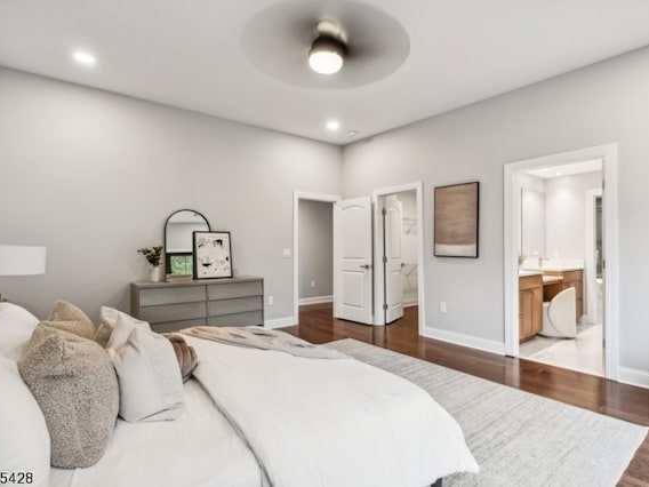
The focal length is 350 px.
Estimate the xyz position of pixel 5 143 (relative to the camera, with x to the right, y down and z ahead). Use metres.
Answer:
(-3.06, -0.96, 3.51)

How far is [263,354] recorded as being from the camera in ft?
6.80

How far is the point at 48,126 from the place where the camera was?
12.1 ft

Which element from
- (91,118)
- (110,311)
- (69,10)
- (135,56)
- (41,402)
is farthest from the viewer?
(91,118)

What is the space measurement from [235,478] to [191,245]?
12.3 feet

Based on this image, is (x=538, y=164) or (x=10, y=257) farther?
(x=538, y=164)

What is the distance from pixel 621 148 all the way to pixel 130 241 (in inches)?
199

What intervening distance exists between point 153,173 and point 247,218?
1.30 metres

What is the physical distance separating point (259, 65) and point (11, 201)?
2753mm

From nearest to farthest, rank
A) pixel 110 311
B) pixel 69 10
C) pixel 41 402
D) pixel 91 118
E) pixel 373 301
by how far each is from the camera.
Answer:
pixel 41 402 < pixel 110 311 < pixel 69 10 < pixel 91 118 < pixel 373 301

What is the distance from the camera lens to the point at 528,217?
571 centimetres

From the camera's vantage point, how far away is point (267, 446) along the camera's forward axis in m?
1.19

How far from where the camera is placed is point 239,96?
4089 mm

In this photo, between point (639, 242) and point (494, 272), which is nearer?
point (639, 242)

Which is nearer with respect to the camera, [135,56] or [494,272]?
[135,56]

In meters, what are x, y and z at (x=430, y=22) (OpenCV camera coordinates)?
(0.81, -1.68, 2.66)

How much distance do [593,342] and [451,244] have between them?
2.17 m

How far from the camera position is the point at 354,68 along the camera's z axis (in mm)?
3053

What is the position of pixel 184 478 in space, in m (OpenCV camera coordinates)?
(-0.42, 0.70, 1.07)

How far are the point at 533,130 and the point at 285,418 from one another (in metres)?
3.78

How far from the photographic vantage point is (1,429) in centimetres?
92

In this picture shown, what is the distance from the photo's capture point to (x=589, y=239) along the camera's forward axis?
18.0ft

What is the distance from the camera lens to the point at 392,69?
125 inches
